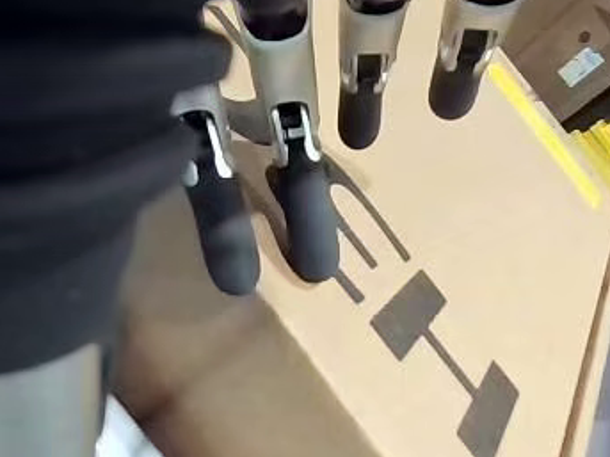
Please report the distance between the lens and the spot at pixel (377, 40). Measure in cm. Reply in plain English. In this image, the depth of the spot at pixel (377, 40) is roughly 14.6 centimeters.
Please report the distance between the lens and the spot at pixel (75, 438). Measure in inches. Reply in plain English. The spot at pixel (75, 438) sits 2.6 inches from the camera.
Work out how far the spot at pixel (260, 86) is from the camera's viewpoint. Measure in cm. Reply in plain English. From the lens, the spot at pixel (260, 86) is about 14.2 centimeters away.
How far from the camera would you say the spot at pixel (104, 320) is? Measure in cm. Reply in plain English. From the lens, the spot at pixel (104, 320) is about 6.3 centimeters away.
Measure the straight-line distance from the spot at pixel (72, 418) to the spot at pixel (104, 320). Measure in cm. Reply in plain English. The 3D distance between the spot at pixel (72, 418) and the spot at pixel (104, 320) comes to 1.3 centimeters.
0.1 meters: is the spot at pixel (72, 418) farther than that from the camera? Nope
